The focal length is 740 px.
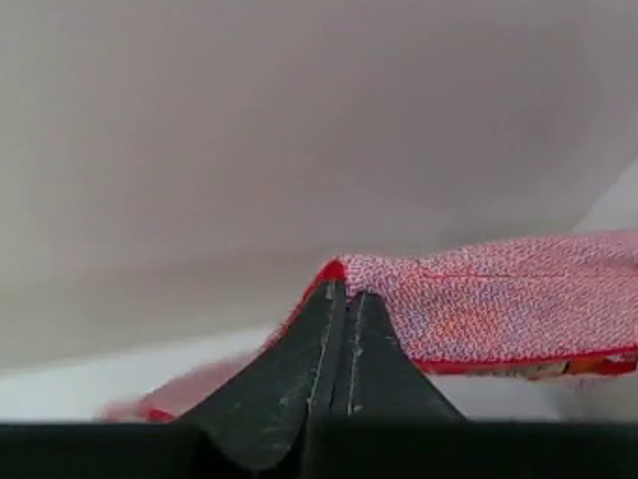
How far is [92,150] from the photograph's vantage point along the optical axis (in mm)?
489

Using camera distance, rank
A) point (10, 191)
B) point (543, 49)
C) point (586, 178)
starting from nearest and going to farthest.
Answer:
point (10, 191) < point (543, 49) < point (586, 178)

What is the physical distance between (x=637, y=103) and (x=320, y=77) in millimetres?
419

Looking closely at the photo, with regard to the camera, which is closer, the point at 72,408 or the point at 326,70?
the point at 326,70

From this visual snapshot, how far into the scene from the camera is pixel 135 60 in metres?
0.447

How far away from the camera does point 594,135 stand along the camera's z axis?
78.0cm

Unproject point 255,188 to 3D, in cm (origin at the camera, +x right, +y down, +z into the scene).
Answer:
(-5.0, -4.1, 59.5)

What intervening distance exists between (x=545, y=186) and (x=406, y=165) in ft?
0.796

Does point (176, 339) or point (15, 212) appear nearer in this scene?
point (15, 212)

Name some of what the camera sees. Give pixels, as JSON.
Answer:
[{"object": "pillowcase", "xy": [620, 300]}]

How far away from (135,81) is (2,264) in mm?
179

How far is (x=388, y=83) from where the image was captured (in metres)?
0.562

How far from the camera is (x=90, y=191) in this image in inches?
20.40

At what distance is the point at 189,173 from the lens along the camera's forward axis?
54.7 cm

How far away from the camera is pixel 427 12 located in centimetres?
51.9

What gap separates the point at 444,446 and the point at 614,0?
2.170ft

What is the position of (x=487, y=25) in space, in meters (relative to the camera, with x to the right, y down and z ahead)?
(0.131, -0.167, 0.559)

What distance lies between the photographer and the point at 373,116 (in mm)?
587
